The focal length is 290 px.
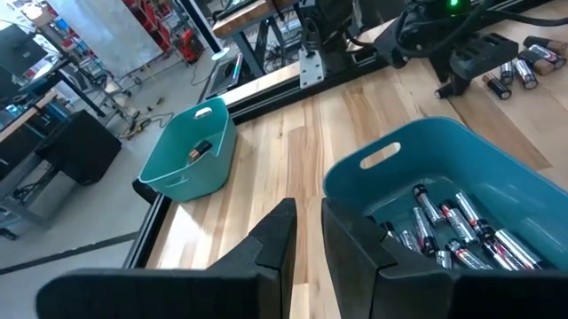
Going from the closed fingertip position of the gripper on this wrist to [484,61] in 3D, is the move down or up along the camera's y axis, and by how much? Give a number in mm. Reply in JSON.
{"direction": "up", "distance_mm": 123}

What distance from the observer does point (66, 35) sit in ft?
13.79

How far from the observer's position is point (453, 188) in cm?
30.1

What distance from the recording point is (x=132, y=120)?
154.33 inches

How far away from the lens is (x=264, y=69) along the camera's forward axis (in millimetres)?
1776

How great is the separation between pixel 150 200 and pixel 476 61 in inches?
23.62

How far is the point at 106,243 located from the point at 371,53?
2430 mm

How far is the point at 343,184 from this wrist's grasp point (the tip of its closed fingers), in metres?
0.20

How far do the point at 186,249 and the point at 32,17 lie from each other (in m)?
5.07

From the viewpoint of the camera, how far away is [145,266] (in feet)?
1.46

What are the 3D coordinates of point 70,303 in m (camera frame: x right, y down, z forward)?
(-0.027, 0.018, 0.036)

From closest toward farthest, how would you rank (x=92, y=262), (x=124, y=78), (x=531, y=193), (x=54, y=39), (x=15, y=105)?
(x=531, y=193) → (x=92, y=262) → (x=15, y=105) → (x=54, y=39) → (x=124, y=78)

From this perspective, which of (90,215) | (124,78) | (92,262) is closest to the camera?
(92,262)

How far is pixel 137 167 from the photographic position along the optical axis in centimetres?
294.1

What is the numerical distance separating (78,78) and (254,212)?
5.06 m

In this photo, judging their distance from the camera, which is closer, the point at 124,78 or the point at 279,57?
the point at 279,57

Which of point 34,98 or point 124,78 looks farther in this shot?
point 124,78

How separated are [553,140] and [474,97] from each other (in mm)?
110

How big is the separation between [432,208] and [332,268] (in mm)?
240

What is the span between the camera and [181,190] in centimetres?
48.4

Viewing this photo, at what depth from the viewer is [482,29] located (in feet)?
1.57

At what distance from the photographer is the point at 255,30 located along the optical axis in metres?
1.95

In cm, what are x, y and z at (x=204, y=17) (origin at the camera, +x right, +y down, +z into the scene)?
(-125.7, -223.8, 441.5)

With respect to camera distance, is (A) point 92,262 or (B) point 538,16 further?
(A) point 92,262

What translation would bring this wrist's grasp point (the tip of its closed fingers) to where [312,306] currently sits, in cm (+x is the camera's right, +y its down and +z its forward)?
(1.7, 12.8, 18.1)

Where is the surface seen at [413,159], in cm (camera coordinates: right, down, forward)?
(13.8, -0.2, 31.2)

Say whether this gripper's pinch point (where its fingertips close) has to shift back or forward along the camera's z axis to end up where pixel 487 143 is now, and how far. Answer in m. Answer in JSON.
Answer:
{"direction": "forward", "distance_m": 0.127}
